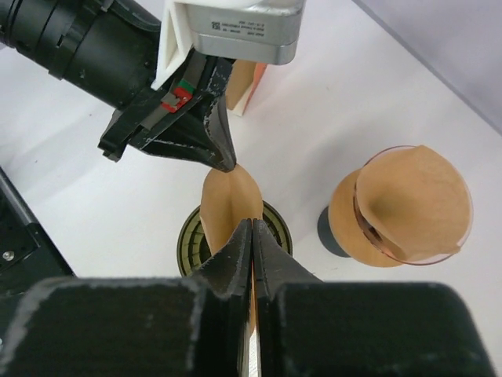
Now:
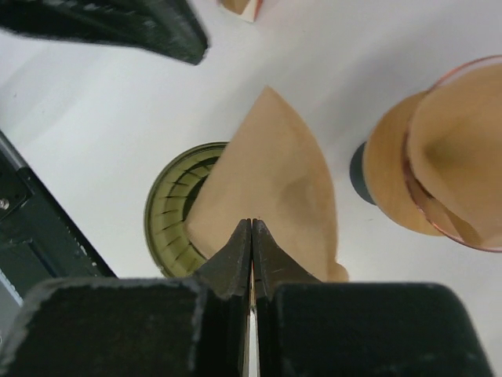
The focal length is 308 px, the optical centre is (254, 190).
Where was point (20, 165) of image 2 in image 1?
[30, 221]
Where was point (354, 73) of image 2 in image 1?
[317, 155]
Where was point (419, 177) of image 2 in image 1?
[365, 217]
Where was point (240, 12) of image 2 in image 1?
[232, 108]
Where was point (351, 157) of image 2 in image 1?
[317, 218]
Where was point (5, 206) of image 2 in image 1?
[10, 258]
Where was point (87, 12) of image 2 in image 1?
moved
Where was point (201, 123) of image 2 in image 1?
[198, 189]
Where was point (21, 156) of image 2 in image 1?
[32, 213]
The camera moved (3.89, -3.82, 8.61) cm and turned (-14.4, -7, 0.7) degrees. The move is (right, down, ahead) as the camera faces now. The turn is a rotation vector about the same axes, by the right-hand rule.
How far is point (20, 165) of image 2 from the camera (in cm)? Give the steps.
Match in image 1: (30, 221)
Lens distortion: small
Corrected for the turn = (30, 221) rotated by (14.4, 7, -0.7) degrees = (82, 146)
Shift in x = 82 - 20 = 62 px
Pixels from centre = 82 - 254 = -172 px
Depth = (focal length * move right - pixels from centre * move ahead) / shift = (308 * 3.89 - (-172) * 8.61) / 62 = (1198.12 - (-1480.92)) / 62 = 2679.04 / 62 = 43.2 cm
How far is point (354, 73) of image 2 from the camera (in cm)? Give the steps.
Match in image 1: (317, 155)
Lens distortion: small
Corrected for the turn = (317, 155) rotated by (14.4, 7, -0.7) degrees = (362, 69)
Shift in x = 362 - 354 = 8 px, too small to triangulate
Estimated depth: about 39.0 cm
